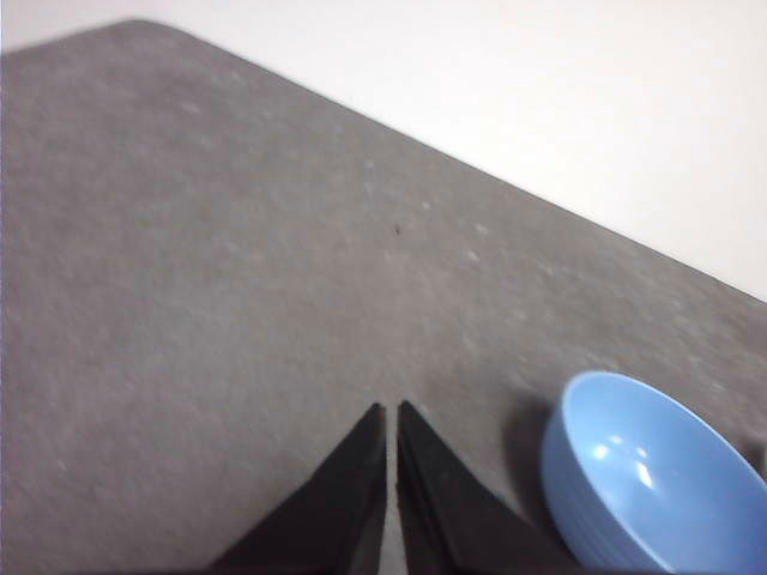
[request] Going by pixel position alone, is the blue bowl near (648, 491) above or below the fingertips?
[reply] In the picture, the blue bowl near (648, 491) is below the fingertips.
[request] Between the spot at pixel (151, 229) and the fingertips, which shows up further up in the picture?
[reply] The spot at pixel (151, 229) is further up in the picture.
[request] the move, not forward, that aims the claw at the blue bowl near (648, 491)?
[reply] Correction is 147 mm right and 150 mm down.
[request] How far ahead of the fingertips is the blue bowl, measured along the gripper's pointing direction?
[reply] Roughly 150 mm.
